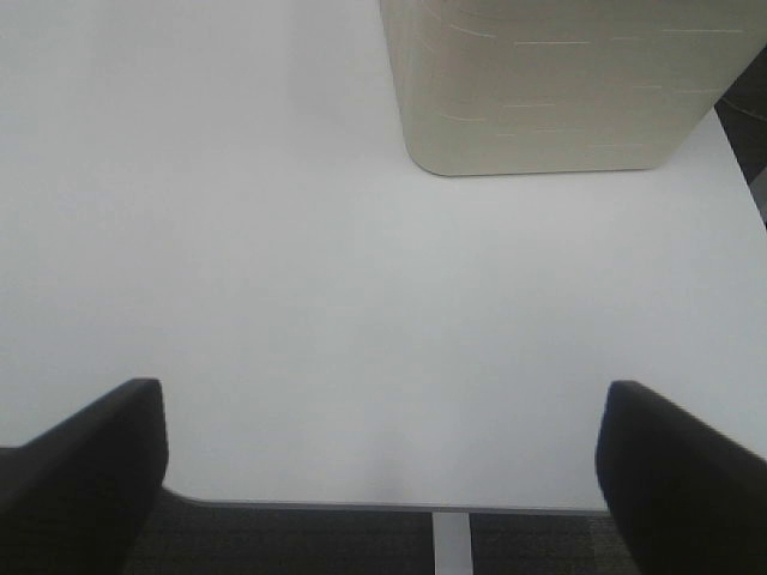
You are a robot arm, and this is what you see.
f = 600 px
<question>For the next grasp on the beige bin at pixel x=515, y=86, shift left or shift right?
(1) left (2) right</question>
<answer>2</answer>
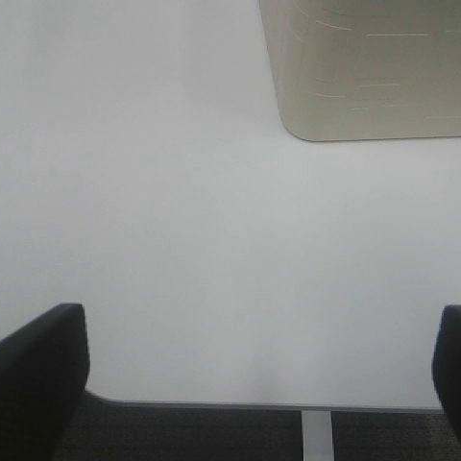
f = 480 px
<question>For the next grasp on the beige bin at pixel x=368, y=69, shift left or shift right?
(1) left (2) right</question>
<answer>2</answer>
